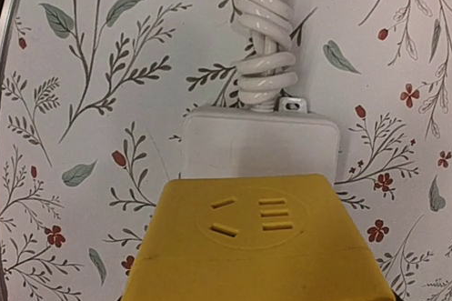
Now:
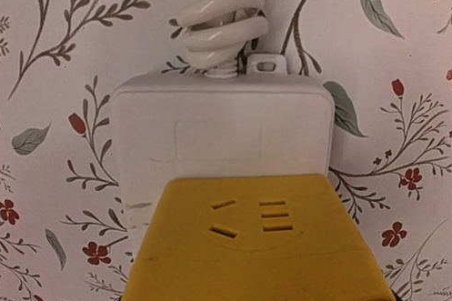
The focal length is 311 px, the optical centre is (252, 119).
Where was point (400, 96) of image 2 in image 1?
[363, 118]
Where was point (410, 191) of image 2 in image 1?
[385, 192]
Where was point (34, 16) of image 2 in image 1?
[80, 77]
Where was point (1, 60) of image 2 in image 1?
[52, 111]
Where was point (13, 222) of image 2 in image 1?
[59, 245]
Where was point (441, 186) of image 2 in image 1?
[412, 187]
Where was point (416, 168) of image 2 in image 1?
[387, 173]
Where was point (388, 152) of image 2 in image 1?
[360, 162]
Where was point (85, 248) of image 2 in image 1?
[123, 262]
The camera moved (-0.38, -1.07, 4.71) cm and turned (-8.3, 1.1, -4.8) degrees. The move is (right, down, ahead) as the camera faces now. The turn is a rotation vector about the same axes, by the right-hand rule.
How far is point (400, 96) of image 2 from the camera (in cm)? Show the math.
In image 1: (363, 118)
Lens distortion: too large to triangulate
Estimated depth ≈ 13.2 cm
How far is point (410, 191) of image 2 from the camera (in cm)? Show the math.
In image 1: (385, 192)
Lens distortion: too large to triangulate
Estimated depth ≈ 14.7 cm
